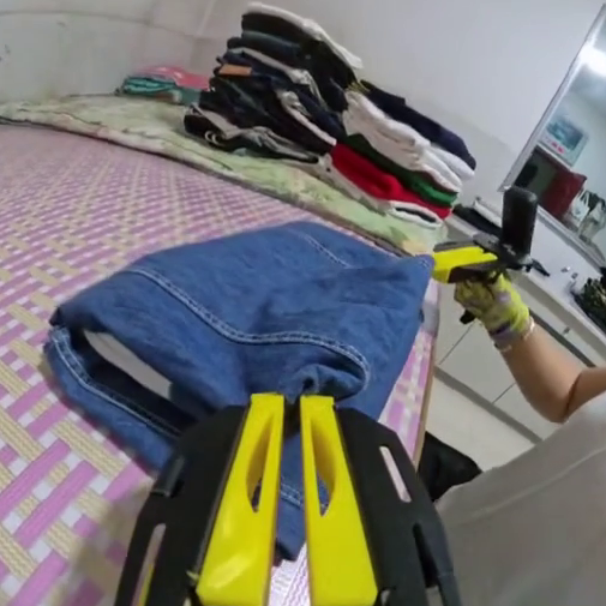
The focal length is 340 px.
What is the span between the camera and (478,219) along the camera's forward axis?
172.5 centimetres

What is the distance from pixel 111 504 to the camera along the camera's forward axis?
0.571 feet

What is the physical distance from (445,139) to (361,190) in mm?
268

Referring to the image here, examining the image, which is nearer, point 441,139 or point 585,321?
point 441,139

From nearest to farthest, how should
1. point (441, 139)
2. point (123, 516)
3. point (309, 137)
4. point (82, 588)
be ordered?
point (82, 588), point (123, 516), point (441, 139), point (309, 137)

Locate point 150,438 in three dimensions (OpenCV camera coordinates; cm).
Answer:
(-11.2, 9.2, 21.5)

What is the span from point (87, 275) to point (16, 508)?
0.955 ft

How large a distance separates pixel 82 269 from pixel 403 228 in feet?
2.39

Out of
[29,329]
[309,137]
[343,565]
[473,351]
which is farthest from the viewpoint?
[473,351]

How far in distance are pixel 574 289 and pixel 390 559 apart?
7.795 ft

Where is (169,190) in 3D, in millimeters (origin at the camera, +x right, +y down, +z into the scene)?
(-290, -262, 720)

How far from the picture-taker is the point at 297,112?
41.94 inches

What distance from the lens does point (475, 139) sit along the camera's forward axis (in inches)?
72.94

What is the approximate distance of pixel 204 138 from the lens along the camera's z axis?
102.4 centimetres

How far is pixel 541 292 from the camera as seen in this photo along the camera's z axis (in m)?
1.53

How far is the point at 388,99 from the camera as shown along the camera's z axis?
84.5 cm

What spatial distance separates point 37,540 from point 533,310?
200.9 centimetres

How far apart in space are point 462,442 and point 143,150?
191.9 cm

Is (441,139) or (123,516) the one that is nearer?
(123,516)

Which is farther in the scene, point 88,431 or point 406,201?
point 406,201

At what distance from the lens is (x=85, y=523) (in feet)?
0.52

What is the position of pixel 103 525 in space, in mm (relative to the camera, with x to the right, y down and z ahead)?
(-131, 132, 161)

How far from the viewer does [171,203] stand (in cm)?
65.0
